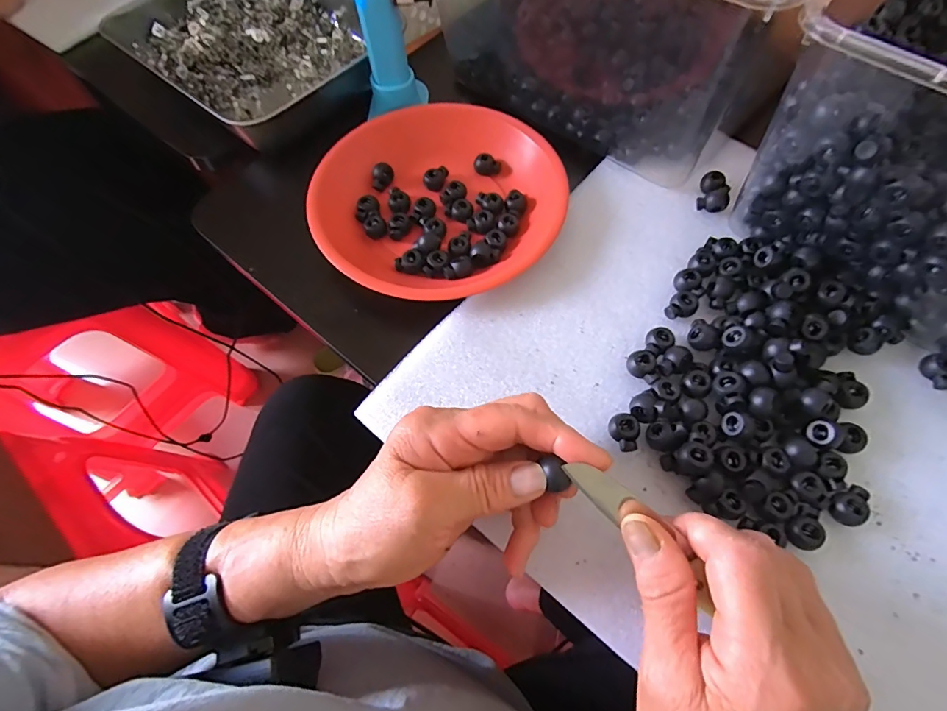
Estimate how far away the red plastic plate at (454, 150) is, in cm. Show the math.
Edge pixels: (305, 201), (569, 201)
Physical size: about 21.2 cm
Size in the image = 569 - 305 = 264 px
Focal length: about 460 px
Distance from the camera = focal length * physical size / size in the image = 460 * 21.2 / 264 = 36.9 cm
